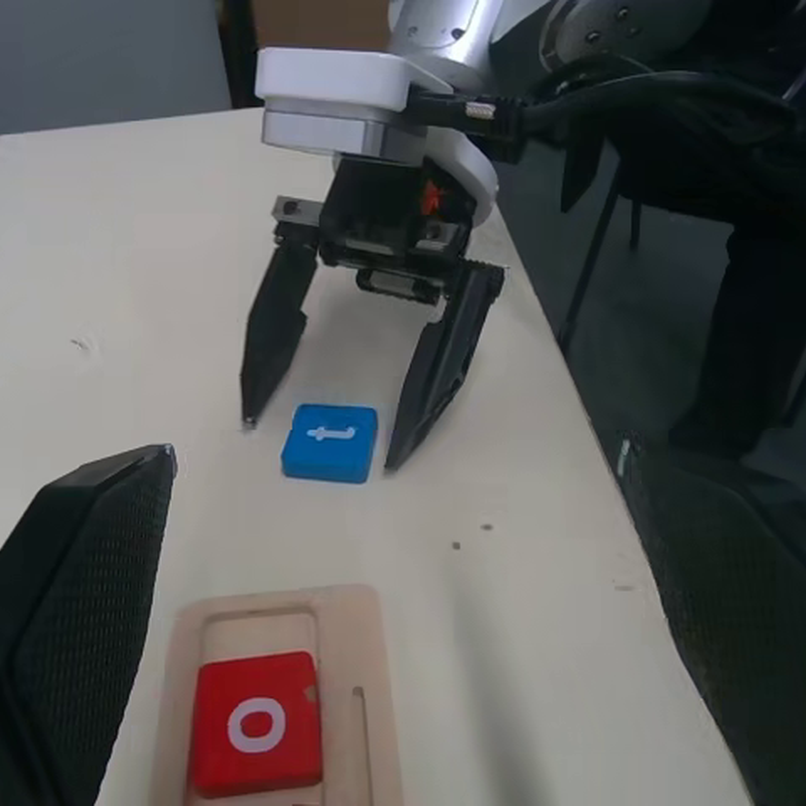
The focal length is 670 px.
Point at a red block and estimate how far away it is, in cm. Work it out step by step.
Location: (257, 704)
Endpoints: (194, 731), (317, 718)
Apparent span = sqrt((317 - 194)^2 + (731 - 718)^2) = 124 px
Physical span: about 3.1 cm
Distance = focal length * physical span / apparent span = 670 * 3.1 / 124 = 16.8 cm
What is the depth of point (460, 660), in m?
0.181
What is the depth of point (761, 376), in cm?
105.4
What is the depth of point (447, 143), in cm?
20.7
